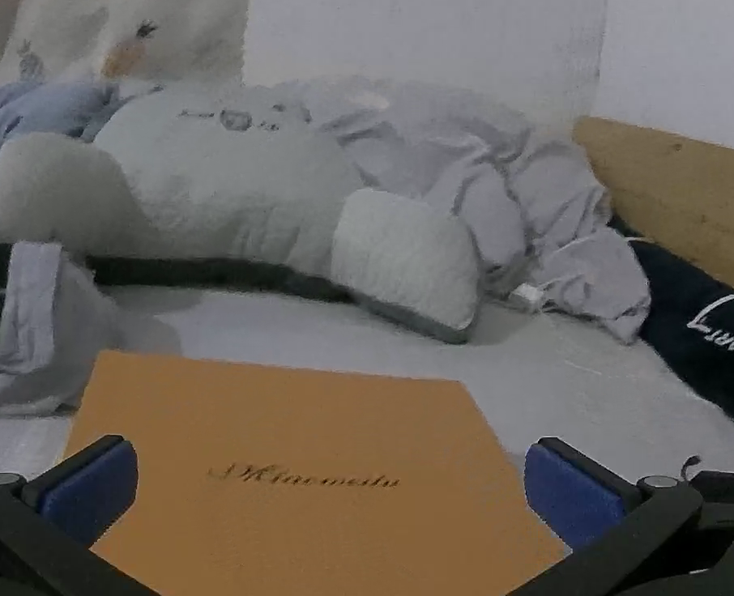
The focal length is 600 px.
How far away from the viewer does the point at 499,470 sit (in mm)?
399

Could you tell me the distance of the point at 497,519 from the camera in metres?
0.349

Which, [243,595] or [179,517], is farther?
[179,517]

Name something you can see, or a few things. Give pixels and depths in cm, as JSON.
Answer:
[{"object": "grey bed sheet", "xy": [561, 379], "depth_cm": 83.8}, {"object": "orange box", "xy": [294, 476], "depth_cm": 35.0}]

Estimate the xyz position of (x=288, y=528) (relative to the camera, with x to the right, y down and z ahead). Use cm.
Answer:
(-4.1, 12.5, 30.9)

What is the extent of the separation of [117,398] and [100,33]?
132.1cm

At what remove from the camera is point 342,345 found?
0.820m

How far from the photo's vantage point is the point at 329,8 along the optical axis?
4.888ft

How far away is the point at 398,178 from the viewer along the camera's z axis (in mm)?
1194

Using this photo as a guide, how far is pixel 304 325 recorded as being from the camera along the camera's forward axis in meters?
0.862

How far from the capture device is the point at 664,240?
1407 millimetres

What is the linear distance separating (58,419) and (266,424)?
26.6 cm

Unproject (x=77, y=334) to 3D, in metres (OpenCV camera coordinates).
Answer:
(-0.289, 0.036, 0.556)

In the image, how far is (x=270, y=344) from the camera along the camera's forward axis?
0.780m

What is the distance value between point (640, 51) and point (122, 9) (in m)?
1.439

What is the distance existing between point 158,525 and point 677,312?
1037mm

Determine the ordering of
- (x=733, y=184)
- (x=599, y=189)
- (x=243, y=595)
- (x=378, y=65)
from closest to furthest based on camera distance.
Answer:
1. (x=243, y=595)
2. (x=733, y=184)
3. (x=599, y=189)
4. (x=378, y=65)

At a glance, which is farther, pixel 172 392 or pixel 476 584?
pixel 172 392
